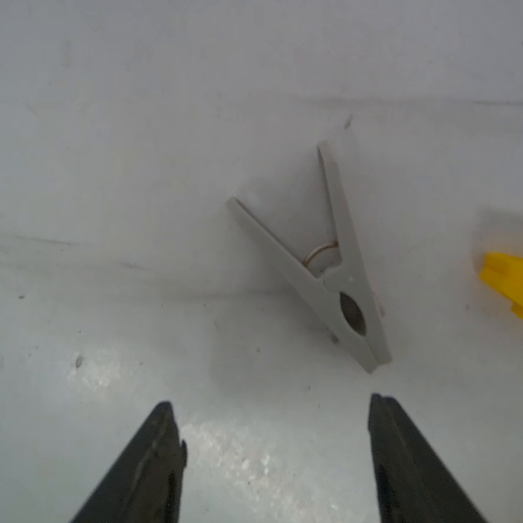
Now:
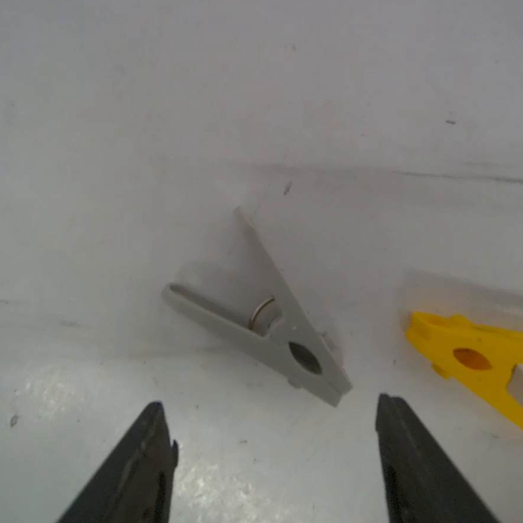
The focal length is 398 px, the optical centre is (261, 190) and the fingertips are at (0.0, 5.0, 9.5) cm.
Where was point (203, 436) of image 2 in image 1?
[265, 382]
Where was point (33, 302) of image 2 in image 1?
[95, 244]
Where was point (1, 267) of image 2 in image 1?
[63, 210]
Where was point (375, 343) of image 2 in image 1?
[446, 285]
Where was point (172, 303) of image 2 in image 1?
[239, 219]
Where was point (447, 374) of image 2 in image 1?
out of view
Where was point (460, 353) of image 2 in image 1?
out of view
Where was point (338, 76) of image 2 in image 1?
[402, 0]
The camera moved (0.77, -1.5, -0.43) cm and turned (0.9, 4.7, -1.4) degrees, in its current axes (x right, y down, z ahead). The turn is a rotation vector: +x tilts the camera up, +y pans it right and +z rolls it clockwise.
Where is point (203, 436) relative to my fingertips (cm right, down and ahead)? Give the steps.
Same point in image 1: (265, 382)
Lens distortion: small
Corrected for the turn = (265, 382) rotated by (-0.9, -4.7, 1.4) degrees = (227, 390)
Disparity in y = 390 − 436 = -46 px
Pixels from centre = 390 − 190 = 200 px
Depth = (focal length × move down − pixels from centre × move ahead) / disparity = (398 × (-1.5) − 200 × (-0.43)) / (-46) = (-597 − (-86)) / (-46) = -511 / (-46) = 11.1 cm
Right of the camera ≈ -1.6 cm
Down from the camera ≈ 6.4 cm
From the fingertips = (right, down, depth) − fingertips = (-1.6, 6.4, 11.1) − (0.0, 5.0, 9.5) = (-1.6, 1.4, 1.6) cm
If I closed now, would that point be between the fingertips? no
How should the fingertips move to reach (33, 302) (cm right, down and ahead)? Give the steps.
Same point in image 1: (95, 244)
Lens distortion: small
Corrected for the turn = (95, 244) rotated by (-0.9, -4.7, 1.4) degrees = (53, 248)
Disparity in y = 248 − 302 = -54 px
Pixels from centre = 248 − 190 = 58 px
Depth = (focal length × move down − pixels from centre × move ahead) / disparity = (398 × (-1.5) − 58 × (-0.43)) / (-54) = (-597 − (-24.94)) / (-54) = -572.06 / (-54) = 10.6 cm
Right of the camera ≈ -6.1 cm
Down from the camera ≈ 2.8 cm
From the fingertips = (right, down, depth) − fingertips = (-6.1, 2.8, 10.6) − (0.0, 5.0, 9.5) = (-6.1, -2.2, 1.1) cm
If I closed now, would that point be between the fingertips? no
